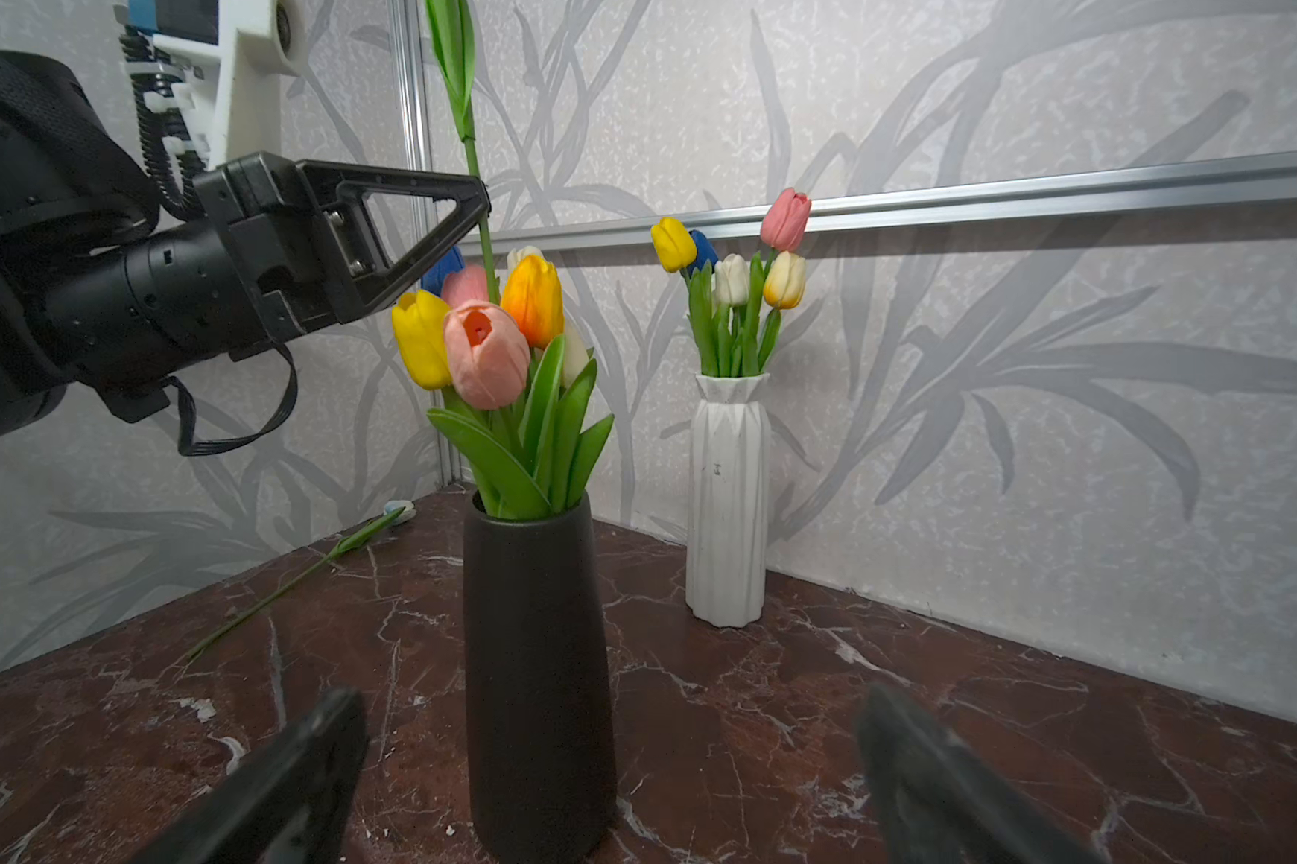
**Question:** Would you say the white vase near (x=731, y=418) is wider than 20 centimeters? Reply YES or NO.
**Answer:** NO

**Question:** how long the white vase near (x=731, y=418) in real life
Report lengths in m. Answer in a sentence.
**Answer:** The span of the white vase near (x=731, y=418) along its longest direction is 0.239 meters.

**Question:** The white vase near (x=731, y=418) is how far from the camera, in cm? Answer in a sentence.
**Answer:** The camera sees the white vase near (x=731, y=418) at a depth of 47.1 centimeters.

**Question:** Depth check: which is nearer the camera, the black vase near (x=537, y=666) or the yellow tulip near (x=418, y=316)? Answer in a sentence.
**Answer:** Of the yellow tulip near (x=418, y=316) and the black vase near (x=537, y=666), the one nearer the lens is the yellow tulip.

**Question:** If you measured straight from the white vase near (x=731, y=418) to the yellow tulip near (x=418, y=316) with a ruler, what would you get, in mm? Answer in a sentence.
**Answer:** distance from the white vase near (x=731, y=418) to the yellow tulip near (x=418, y=316) is roughly 323 millimeters

